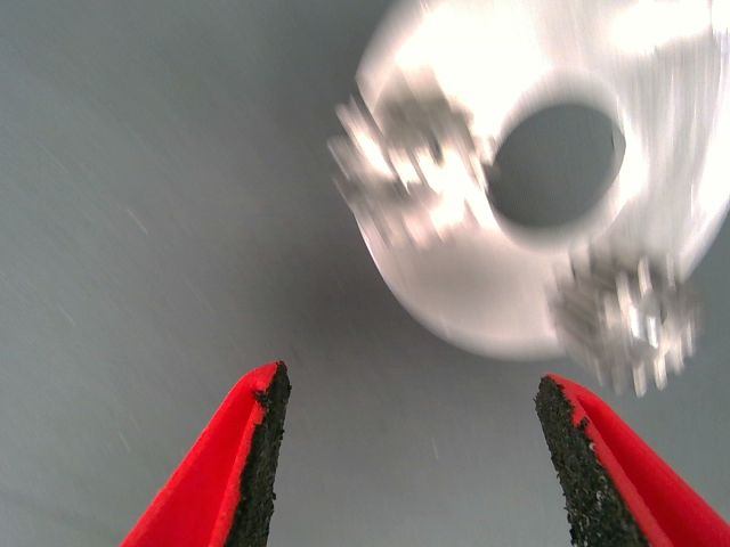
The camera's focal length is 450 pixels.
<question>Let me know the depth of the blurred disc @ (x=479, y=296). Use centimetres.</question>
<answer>15.6 centimetres</answer>
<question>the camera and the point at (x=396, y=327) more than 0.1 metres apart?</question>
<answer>yes</answer>
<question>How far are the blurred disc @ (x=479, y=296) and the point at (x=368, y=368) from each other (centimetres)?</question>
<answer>4.9 centimetres</answer>
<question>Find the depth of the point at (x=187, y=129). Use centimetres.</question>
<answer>13.2 centimetres</answer>
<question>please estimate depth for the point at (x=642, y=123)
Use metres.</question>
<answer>0.139 metres</answer>
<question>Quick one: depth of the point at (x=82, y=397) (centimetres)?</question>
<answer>15.8 centimetres</answer>
